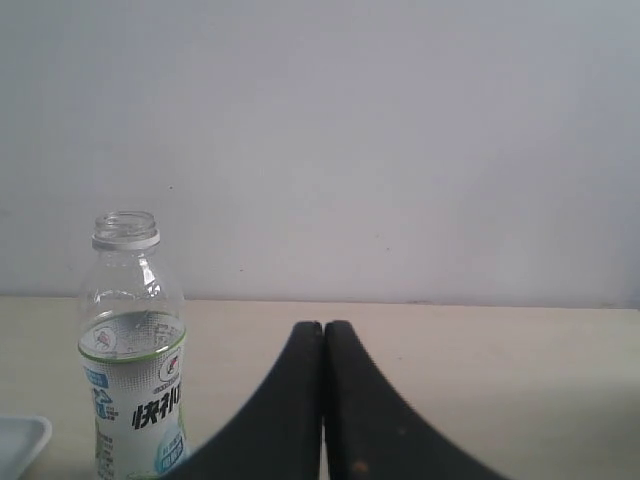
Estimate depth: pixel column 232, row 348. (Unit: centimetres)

58.4

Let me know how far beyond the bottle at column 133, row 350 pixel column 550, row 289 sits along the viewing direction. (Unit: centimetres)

43.3

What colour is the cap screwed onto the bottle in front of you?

The bottle has no cap on it; its top is open.

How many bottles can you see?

Just one.

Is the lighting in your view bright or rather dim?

The lighting is rather dim, with the wall looking grey and the gripper nearly black.

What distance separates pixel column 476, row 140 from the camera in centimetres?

65.0

